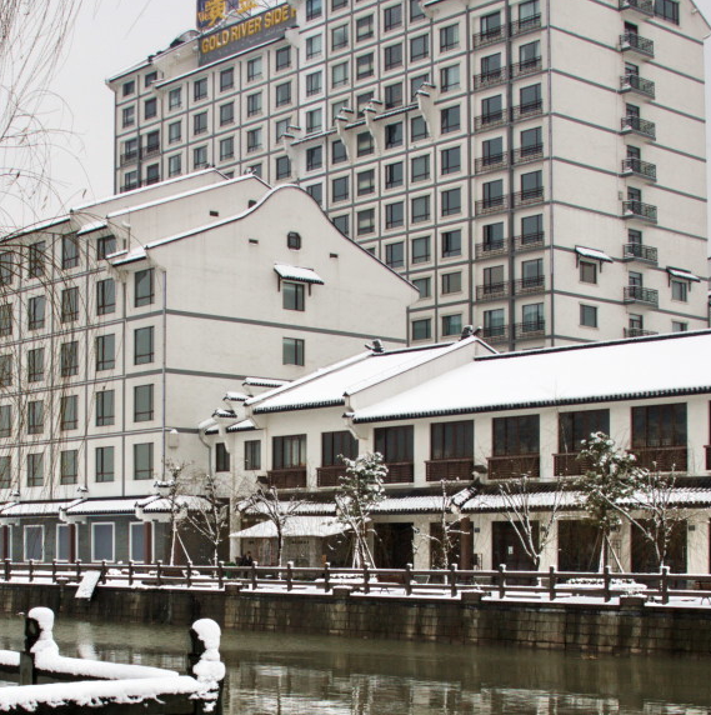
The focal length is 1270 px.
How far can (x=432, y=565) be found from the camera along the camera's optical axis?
41.8 m

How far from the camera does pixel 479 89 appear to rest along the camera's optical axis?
6201 centimetres

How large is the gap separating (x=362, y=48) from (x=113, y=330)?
24649 millimetres

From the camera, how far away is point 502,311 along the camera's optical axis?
60.5 m

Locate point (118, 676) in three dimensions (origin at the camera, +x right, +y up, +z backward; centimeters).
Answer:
(-114, -153, -604)

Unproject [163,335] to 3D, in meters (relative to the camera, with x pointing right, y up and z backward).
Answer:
(-7.58, 0.86, -49.69)

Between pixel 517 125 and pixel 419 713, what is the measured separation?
140ft

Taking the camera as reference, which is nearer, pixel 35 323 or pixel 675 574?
pixel 35 323

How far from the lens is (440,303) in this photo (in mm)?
63309

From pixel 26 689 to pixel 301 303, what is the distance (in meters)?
49.7

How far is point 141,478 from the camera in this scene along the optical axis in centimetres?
5044

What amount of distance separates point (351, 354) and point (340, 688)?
1272 inches

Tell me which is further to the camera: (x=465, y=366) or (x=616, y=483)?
(x=465, y=366)

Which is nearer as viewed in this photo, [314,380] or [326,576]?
[326,576]

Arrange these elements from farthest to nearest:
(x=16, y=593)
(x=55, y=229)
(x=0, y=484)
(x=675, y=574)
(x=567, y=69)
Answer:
(x=567, y=69)
(x=16, y=593)
(x=675, y=574)
(x=0, y=484)
(x=55, y=229)

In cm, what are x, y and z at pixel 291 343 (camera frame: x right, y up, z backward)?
(-274, 62, -5435)

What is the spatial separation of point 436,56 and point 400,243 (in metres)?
9.45

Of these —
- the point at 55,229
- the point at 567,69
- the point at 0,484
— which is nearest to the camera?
the point at 55,229

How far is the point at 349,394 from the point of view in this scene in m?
44.2

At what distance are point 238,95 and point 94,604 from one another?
39945 mm

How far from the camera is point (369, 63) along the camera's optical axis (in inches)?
2646

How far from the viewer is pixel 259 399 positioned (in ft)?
161

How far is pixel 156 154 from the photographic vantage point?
79.2 m
